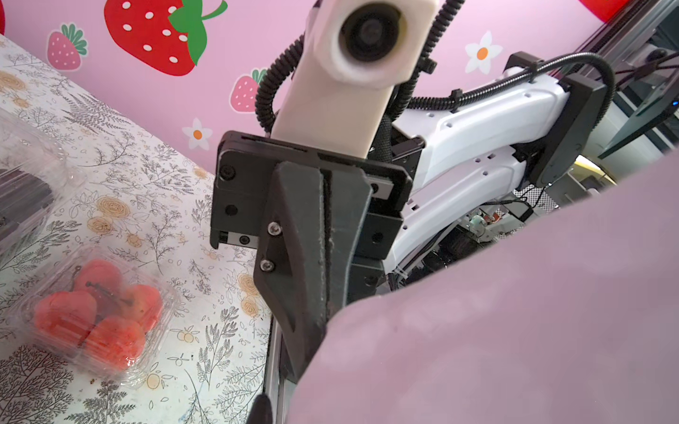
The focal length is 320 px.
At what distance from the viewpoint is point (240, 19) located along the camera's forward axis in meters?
0.54

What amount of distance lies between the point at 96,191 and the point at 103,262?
6.03 inches

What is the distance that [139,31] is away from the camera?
0.53 meters

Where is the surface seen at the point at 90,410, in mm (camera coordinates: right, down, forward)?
(-180, 135, 196)

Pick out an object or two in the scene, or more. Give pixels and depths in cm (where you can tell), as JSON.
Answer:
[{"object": "blurred sticker sheet", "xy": [529, 322]}, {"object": "small box", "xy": [98, 313], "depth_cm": 21.3}]

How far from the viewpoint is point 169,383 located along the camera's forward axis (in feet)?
0.82

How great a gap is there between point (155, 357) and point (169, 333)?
0.03m

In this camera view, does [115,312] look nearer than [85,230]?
Yes

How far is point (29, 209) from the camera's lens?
0.680 ft

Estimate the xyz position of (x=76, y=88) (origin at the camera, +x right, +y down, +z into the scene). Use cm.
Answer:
(-46.3, -20.5, 49.2)

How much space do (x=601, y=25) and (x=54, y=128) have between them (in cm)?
84.9

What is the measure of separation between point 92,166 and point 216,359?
0.30 meters

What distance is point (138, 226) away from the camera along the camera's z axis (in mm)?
358

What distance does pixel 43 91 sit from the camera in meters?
0.42

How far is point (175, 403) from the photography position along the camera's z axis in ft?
0.79

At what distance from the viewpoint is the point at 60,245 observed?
26.8 cm

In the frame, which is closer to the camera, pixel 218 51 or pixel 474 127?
pixel 474 127

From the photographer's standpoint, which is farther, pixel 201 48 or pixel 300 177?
pixel 201 48
